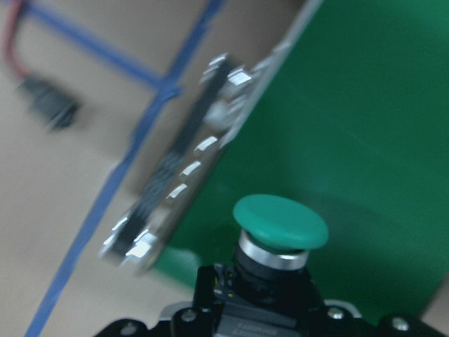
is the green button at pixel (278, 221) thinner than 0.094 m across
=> yes
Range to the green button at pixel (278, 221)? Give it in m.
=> 0.13 m
